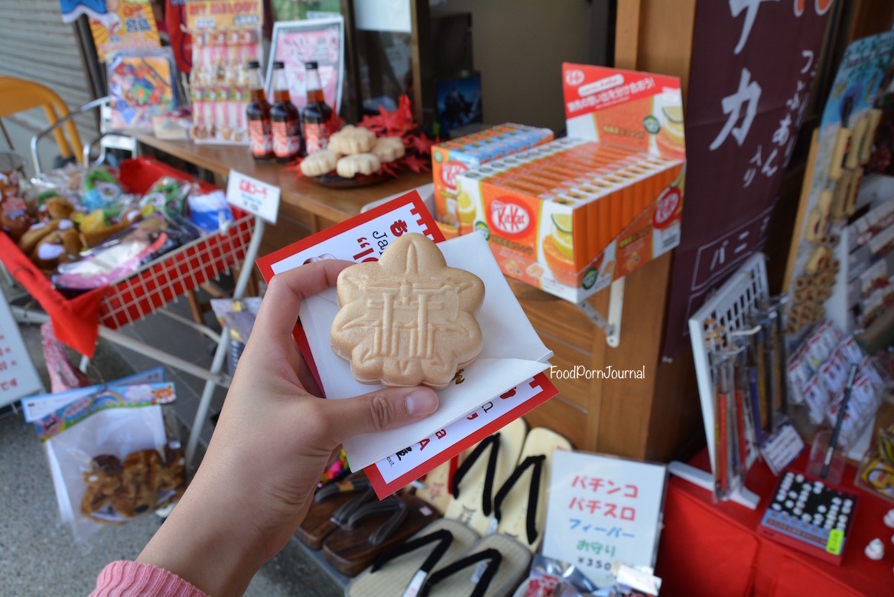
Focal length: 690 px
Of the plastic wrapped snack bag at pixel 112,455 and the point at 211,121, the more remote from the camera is the point at 211,121.
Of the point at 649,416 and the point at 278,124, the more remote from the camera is the point at 278,124.
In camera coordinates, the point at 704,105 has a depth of 579 millimetres.
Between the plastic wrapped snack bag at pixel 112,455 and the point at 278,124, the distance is 460 millimetres.
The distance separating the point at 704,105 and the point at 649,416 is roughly 317 millimetres.
